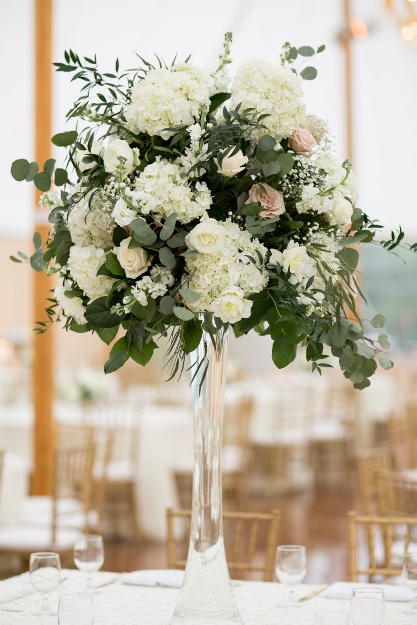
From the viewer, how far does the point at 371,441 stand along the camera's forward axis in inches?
408

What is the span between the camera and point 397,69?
10.8 meters

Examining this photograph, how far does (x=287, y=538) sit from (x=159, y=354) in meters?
5.93

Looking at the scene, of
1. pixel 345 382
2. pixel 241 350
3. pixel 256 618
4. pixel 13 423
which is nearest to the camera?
pixel 256 618

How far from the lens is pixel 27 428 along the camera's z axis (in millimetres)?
7246

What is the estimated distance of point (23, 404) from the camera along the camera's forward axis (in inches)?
348

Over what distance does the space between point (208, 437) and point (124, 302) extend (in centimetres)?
42

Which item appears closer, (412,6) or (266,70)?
(266,70)

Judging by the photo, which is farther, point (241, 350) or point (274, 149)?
point (241, 350)

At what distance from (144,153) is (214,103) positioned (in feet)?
0.64

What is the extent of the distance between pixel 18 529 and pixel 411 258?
396 inches

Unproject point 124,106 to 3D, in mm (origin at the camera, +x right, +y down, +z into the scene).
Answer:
(-189, -464, 2133)

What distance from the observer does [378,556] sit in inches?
205

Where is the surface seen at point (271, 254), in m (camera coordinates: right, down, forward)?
(0.14, -0.13, 2.05)

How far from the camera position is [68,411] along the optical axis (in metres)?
7.92

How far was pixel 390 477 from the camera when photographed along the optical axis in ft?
13.4

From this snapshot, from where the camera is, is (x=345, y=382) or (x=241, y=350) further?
(x=241, y=350)

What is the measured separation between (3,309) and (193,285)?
11.7 metres

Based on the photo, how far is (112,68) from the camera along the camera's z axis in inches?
289

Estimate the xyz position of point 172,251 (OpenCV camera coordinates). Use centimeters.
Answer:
(-8, -13, 204)

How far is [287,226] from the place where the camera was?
2.10 metres

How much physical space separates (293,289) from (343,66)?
339 inches

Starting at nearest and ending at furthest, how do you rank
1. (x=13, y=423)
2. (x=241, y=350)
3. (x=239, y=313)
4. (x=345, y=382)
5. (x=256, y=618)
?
(x=239, y=313), (x=256, y=618), (x=13, y=423), (x=345, y=382), (x=241, y=350)
